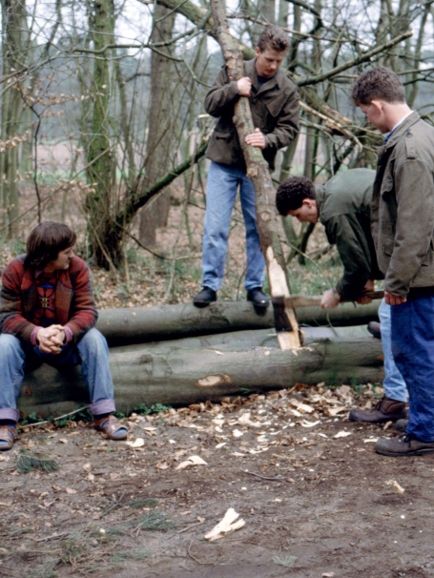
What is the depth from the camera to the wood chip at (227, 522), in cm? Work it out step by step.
Edge pixels: (210, 541), (238, 513)
Physical size parallel to the image plane ~ 17.7 cm
Size in the image = sqrt((238 - 210)**2 + (541 - 513)**2) = 40 px
Focal length ~ 660 px
Distance from the camera = focal length * physical size / size in the image = 660 * 17.7 / 40 = 292.1 cm
